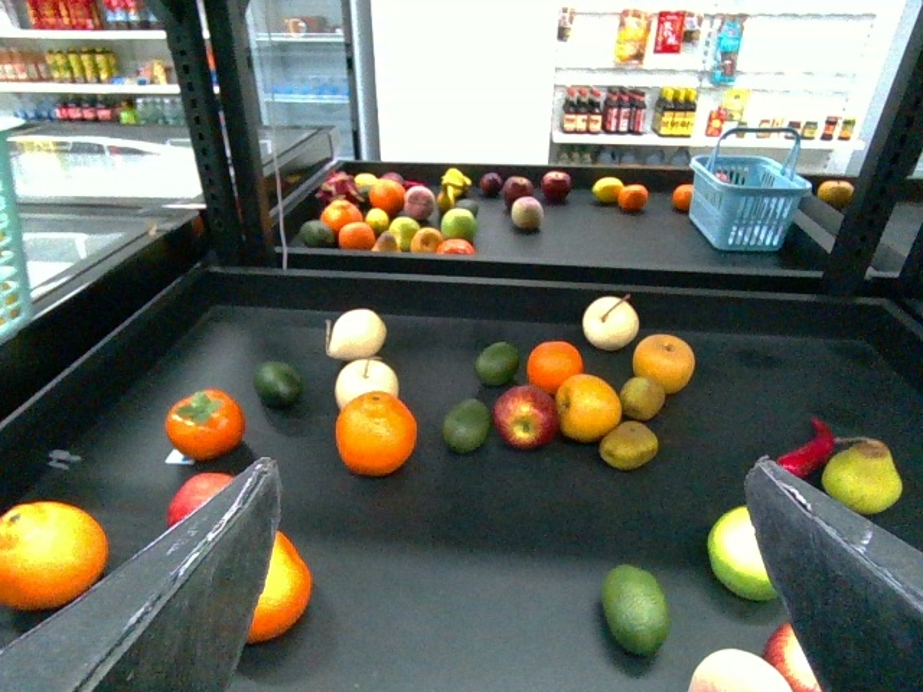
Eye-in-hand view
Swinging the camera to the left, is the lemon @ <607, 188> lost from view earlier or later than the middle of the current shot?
earlier
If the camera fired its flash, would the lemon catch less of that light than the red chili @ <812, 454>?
yes
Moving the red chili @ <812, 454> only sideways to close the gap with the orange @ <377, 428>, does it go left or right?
left
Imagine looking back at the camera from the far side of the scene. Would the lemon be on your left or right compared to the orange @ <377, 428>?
left
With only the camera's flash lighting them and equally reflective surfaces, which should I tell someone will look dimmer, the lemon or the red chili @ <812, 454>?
the lemon
